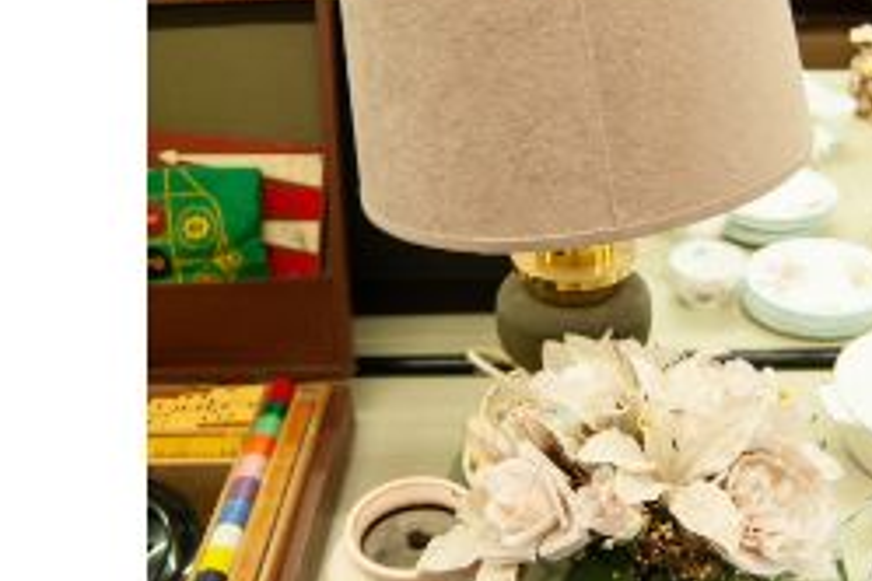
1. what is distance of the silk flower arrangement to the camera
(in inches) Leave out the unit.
27.8
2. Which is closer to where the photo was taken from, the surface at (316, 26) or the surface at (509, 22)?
surface at (509, 22)
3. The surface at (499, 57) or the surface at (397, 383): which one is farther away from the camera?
surface at (397, 383)
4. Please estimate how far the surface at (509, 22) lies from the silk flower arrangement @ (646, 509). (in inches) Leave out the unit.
9.9
